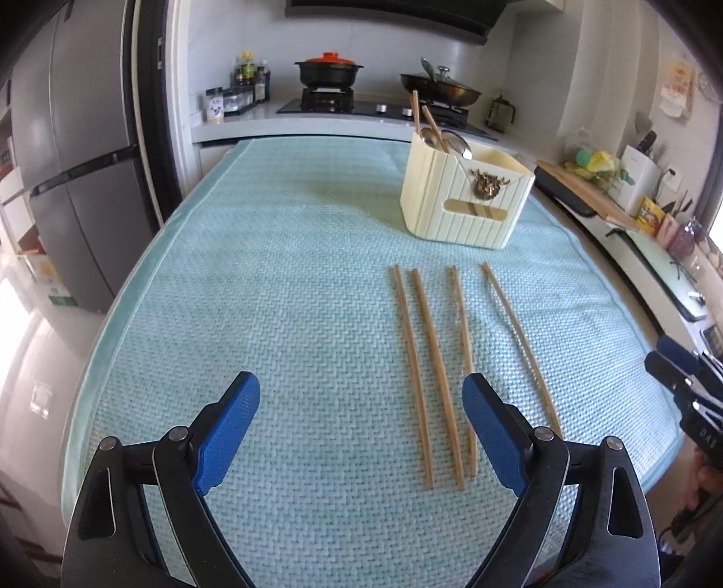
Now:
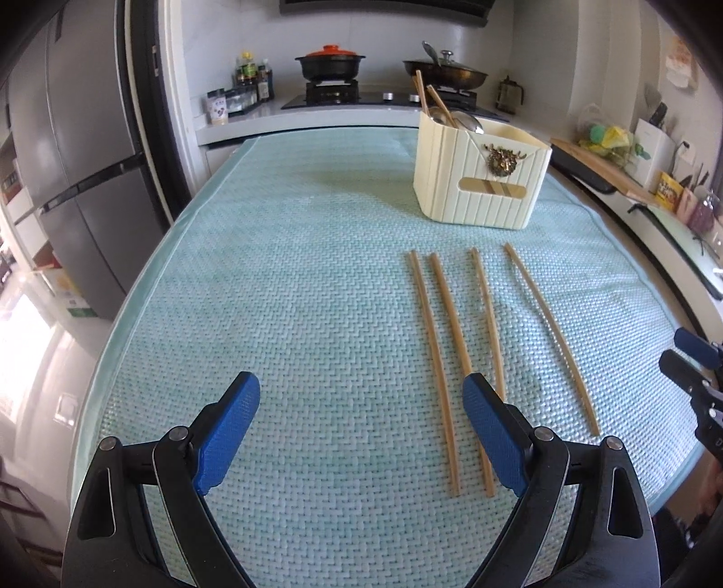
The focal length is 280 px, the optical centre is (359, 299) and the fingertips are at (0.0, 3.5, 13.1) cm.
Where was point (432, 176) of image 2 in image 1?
[419, 195]
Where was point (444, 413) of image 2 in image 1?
[420, 415]
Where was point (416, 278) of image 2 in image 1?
[398, 291]
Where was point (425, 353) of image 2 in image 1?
[404, 360]
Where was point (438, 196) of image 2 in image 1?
[423, 215]
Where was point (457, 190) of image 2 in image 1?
[442, 210]
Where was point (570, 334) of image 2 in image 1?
[538, 349]
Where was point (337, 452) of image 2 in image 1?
[324, 447]
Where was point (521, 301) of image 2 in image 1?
[494, 317]
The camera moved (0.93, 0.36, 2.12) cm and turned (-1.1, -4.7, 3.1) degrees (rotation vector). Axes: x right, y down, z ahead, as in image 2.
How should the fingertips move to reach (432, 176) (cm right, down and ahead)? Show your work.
Match in image 1: (419, 195)
Lens distortion: small
Corrected for the turn = (419, 195) rotated by (1.1, 4.7, -3.1) degrees = (438, 183)
Disparity in y = 183 - 176 = 7 px, too small to triangulate
Depth ≈ 30.1 cm
Right of the camera ≈ 8.7 cm
Down from the camera ≈ -14.6 cm
From the fingertips = (right, down, depth) - fingertips = (8.7, -14.6, 30.1) - (0.0, 3.5, 13.1) = (8.7, -18.1, 17.0) cm
Between the fingers? no
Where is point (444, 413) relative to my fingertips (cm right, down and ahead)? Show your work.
Match in image 1: (420, 415)
Lens distortion: small
Corrected for the turn = (420, 415) rotated by (1.1, 4.7, -3.1) degrees = (450, 407)
Disparity in x = 450 - 444 = 6 px, too small to triangulate
Depth ≈ 17.3 cm
Right of the camera ≈ 5.8 cm
Down from the camera ≈ 7.7 cm
From the fingertips = (right, down, depth) - fingertips = (5.8, 7.7, 17.3) - (0.0, 3.5, 13.1) = (5.8, 4.2, 4.2) cm
Between the fingers? no
